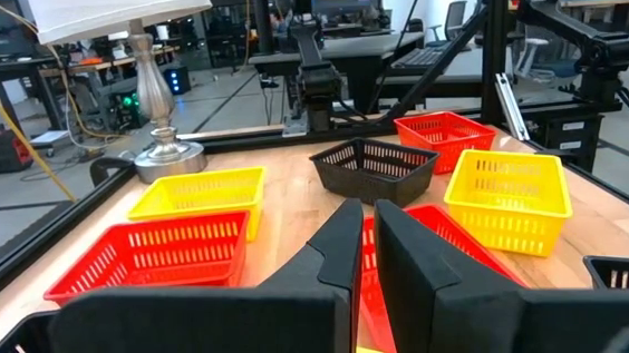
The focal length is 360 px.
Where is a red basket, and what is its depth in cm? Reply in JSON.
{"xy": [176, 252], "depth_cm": 38.5}
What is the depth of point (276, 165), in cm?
65.4
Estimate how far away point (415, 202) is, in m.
0.481
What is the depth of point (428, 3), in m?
3.896
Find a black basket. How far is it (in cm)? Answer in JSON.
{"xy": [617, 273], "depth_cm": 26.3}
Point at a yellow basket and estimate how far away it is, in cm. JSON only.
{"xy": [493, 215], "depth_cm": 34.9}
